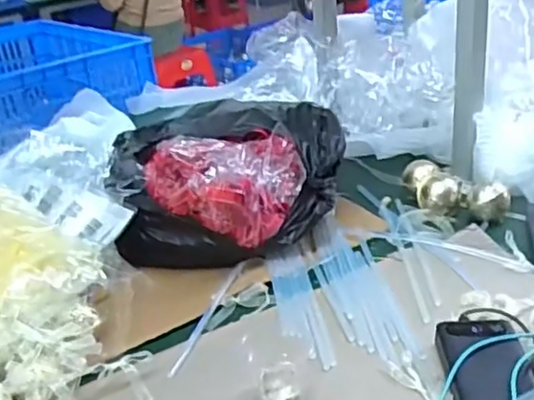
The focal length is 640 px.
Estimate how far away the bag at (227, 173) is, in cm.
87.4
